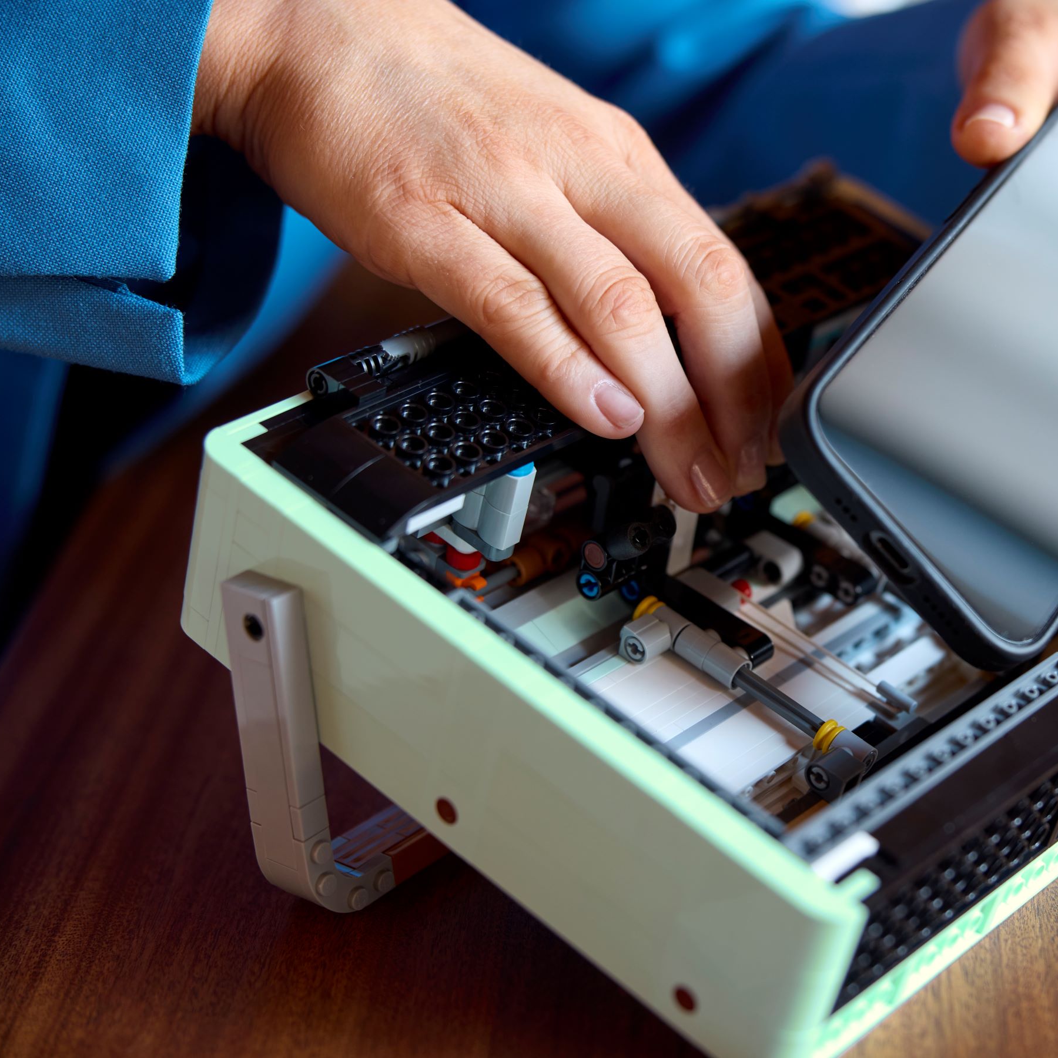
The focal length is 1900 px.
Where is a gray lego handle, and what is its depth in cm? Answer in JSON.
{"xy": [301, 760], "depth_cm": 42.9}
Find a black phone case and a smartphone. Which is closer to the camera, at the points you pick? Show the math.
Black phone case: at (879, 519), depth ≈ 41.9 cm
Smartphone: at (1014, 391), depth ≈ 46.6 cm
Compare the depths: 41.9 < 46.6
Closer to the camera: black phone case
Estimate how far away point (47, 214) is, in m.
0.44
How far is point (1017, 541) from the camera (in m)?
0.45
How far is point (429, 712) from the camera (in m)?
0.41
